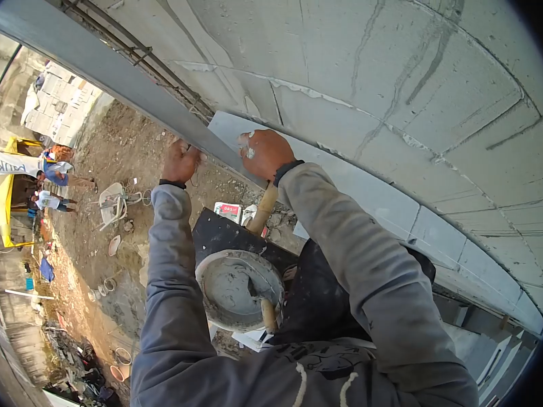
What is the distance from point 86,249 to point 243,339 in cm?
481.4

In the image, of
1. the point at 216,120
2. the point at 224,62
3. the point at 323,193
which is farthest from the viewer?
the point at 216,120

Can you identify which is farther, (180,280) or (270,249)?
(270,249)

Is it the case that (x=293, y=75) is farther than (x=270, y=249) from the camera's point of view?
No

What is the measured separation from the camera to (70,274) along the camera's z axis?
12.964 ft

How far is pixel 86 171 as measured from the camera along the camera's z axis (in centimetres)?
386.4

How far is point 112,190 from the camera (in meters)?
2.94

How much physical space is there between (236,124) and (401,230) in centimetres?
49.5

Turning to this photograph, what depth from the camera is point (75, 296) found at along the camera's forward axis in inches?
158.97

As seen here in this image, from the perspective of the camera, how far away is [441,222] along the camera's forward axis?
0.41 metres

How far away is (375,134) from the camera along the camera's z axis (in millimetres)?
312

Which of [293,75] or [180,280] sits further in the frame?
[180,280]

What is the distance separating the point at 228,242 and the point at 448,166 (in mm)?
742

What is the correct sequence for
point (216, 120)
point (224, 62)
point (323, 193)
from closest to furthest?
point (323, 193), point (224, 62), point (216, 120)

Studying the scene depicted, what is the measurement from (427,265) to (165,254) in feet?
2.05

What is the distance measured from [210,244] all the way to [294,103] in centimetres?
63.2

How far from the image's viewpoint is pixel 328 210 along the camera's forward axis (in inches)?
10.02

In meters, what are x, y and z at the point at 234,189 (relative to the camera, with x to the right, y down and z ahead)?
(-0.527, -0.194, 2.926)

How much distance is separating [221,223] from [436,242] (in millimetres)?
741

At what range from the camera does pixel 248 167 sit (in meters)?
0.32

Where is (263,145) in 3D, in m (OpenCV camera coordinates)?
(-0.011, -0.085, 0.302)

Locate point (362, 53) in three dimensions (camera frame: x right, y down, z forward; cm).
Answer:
(10.1, -15.6, 16.3)

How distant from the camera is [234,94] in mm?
424
